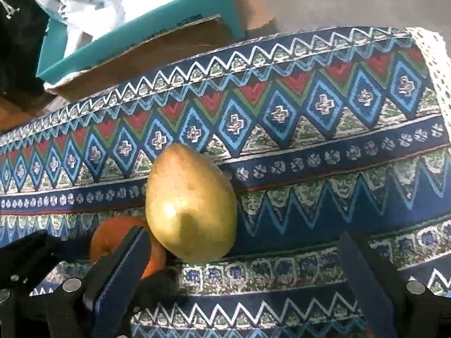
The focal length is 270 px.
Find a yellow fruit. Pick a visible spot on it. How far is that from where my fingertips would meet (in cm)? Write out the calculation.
Where the fingertips would meet: at (245, 234), depth ≈ 12.9 cm
Yellow fruit: at (189, 203), depth ≈ 15.6 cm
Ahead = object depth - fingertip depth = 15.6 - 12.9 = 2.7 cm
Right of the fingertips ≈ -3.3 cm
Down from the fingertips ≈ -1.1 cm
Total distance = √(ahead² + right² + down²) = √(2.7² + (-3.3)² + (-1.1)²) = 4.4 cm
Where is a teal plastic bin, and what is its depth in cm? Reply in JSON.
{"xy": [211, 0], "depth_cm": 33.0}
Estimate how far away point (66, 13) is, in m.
0.354
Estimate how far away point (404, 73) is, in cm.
18.2
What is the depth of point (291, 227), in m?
0.194
